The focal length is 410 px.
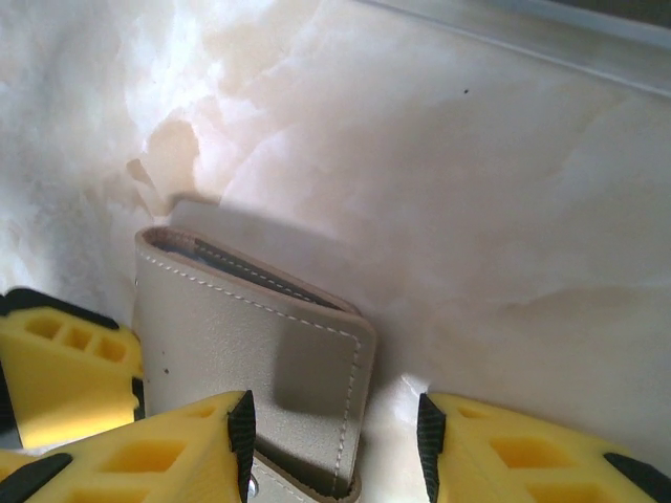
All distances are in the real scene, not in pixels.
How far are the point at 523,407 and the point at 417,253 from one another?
0.036m

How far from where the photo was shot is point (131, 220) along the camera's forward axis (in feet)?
0.478

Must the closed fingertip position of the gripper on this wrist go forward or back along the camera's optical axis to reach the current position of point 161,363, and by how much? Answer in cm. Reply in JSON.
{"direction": "forward", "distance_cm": 2.6}

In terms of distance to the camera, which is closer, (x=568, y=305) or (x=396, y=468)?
(x=568, y=305)

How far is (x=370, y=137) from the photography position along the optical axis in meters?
0.085

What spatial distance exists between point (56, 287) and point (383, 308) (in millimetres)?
185

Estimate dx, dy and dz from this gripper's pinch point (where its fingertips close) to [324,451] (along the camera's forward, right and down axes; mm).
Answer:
(3, -3, 10)

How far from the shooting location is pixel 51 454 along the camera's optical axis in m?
0.065

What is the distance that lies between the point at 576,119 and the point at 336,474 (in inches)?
3.45

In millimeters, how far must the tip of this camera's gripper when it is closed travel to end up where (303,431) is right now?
11

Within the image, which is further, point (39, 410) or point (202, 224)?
point (39, 410)

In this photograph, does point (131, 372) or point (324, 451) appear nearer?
point (324, 451)

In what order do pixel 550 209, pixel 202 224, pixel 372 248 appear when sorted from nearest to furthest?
pixel 550 209 < pixel 372 248 < pixel 202 224

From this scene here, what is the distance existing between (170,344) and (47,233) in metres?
0.123

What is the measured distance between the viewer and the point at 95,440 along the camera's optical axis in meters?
0.068

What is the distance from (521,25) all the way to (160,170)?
0.106m

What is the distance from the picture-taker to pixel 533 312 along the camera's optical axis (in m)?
0.074

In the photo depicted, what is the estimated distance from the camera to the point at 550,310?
73mm

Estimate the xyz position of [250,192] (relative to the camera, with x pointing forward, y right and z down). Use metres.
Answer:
(0.108, -0.022, -0.017)

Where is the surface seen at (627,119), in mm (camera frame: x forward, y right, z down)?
(60, 43, -20)

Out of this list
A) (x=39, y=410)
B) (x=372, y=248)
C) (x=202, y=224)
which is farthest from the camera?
(x=39, y=410)

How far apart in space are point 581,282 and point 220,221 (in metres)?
0.090

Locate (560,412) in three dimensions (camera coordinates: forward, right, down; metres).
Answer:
(0.076, 0.042, 0.029)

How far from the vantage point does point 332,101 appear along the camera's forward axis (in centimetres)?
8.8

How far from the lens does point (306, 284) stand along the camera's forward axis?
0.340ft

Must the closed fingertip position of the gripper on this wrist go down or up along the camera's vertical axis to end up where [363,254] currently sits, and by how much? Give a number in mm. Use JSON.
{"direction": "up", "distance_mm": 36}

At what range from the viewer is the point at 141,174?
135mm
